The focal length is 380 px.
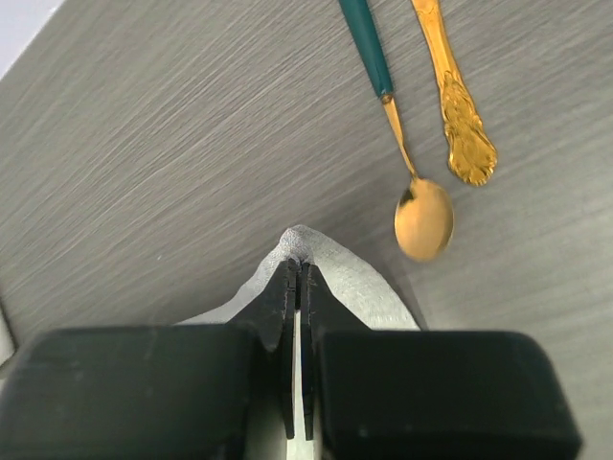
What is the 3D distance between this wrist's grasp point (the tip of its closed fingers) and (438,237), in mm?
110

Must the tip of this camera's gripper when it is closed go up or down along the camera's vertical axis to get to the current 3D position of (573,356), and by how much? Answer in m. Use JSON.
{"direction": "down", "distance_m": 0.052}

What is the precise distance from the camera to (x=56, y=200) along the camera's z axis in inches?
15.17

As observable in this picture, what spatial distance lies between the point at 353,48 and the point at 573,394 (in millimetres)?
243

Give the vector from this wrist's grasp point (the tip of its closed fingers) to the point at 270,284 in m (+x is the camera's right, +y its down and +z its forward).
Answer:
(-0.009, -0.001, -0.033)

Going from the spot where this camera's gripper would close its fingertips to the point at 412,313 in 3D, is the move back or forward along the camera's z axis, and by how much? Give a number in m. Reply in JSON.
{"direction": "forward", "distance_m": 0.091}

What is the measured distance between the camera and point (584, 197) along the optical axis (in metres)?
0.198

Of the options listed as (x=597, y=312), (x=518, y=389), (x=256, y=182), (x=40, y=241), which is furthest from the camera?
(x=40, y=241)

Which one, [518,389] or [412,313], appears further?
[412,313]

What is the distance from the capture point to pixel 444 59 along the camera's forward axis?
22.1cm

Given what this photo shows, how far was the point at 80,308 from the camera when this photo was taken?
1.256 ft

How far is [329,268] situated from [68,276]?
0.301m

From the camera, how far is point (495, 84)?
21.2cm

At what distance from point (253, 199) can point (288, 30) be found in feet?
0.403

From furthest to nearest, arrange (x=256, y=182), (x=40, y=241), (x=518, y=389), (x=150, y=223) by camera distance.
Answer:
1. (x=40, y=241)
2. (x=150, y=223)
3. (x=256, y=182)
4. (x=518, y=389)

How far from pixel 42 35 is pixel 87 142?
125mm

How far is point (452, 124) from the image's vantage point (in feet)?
0.727

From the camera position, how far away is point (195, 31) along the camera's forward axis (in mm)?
295

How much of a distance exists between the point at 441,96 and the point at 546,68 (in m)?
0.055

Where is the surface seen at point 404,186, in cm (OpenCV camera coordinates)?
(6.1, -2.7, 23.6)

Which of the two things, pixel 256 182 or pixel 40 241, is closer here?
pixel 256 182

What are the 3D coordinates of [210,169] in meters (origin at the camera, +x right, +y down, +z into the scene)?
(-0.078, -0.048, 0.299)

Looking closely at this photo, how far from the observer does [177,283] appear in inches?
12.73

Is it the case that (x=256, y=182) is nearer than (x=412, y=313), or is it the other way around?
(x=412, y=313)

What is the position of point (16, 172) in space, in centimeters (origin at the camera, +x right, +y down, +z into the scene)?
(-32.3, -6.4, 41.1)

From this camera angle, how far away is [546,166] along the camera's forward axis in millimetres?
204
